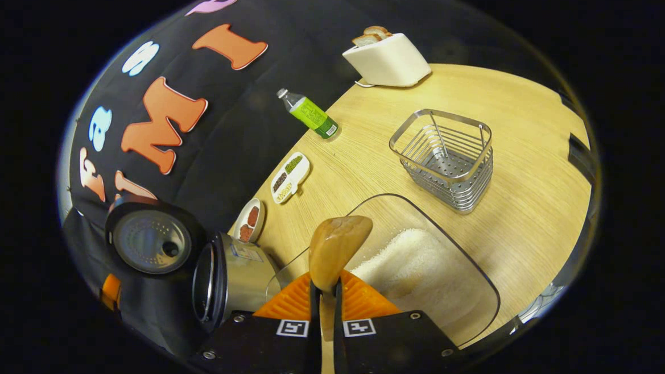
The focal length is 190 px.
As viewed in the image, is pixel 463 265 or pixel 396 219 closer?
pixel 463 265

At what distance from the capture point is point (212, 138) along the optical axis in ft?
1.787

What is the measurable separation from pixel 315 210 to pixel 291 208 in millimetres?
97

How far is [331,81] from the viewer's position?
599 millimetres

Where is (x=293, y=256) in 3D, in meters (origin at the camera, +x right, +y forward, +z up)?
(-0.084, 0.361, -0.171)

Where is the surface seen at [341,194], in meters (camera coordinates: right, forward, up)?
(0.018, 0.365, -0.016)

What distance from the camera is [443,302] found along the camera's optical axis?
137mm

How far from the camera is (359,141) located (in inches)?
16.30

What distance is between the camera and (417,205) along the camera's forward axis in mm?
241

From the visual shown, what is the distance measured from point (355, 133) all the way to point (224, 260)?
0.420 metres

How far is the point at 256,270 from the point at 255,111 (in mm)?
582

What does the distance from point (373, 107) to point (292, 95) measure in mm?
220

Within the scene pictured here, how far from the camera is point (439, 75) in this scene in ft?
1.079

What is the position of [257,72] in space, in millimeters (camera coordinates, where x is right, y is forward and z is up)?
(-254, 478, 459)

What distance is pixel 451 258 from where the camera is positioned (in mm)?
166

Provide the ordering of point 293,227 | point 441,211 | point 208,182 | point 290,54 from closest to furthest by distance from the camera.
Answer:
point 441,211, point 293,227, point 290,54, point 208,182

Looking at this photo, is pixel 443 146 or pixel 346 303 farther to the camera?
pixel 443 146

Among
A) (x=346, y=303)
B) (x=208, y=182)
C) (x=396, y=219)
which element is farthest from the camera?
(x=208, y=182)

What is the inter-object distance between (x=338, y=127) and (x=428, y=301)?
485 mm

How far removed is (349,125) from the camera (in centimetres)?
48.2

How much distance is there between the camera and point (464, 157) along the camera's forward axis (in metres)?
0.212

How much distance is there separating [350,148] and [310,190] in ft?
0.499

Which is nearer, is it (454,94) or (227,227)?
(454,94)
